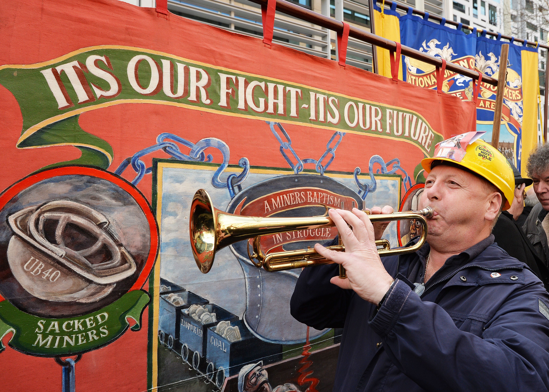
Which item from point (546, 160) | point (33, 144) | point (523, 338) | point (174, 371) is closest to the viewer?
point (523, 338)

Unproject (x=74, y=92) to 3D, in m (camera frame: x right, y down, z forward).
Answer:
(-0.99, -0.51, 1.75)

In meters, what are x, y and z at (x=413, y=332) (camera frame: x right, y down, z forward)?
(0.48, 0.48, 1.24)

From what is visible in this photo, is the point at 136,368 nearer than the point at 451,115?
Yes

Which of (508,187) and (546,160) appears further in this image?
(546,160)

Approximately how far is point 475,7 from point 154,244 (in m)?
25.0

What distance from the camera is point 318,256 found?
176cm

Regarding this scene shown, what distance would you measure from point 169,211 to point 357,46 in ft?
18.5

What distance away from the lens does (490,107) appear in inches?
200

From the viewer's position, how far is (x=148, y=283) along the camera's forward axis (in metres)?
1.94

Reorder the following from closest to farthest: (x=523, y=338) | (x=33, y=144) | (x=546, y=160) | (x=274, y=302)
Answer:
(x=523, y=338) → (x=33, y=144) → (x=274, y=302) → (x=546, y=160)

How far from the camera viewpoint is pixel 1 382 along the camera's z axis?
156 centimetres

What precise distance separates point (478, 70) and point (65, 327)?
5725mm

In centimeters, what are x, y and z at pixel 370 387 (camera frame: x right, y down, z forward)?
(42, 83, 154)

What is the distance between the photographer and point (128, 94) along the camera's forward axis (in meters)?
1.90

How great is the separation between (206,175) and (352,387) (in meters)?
1.38

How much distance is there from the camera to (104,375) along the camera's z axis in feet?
5.88

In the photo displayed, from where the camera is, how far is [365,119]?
299 cm

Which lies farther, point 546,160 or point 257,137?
point 546,160

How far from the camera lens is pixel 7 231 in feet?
5.19

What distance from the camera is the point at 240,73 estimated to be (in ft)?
7.50

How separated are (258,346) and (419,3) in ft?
24.0

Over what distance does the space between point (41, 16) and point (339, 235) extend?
1.79 meters
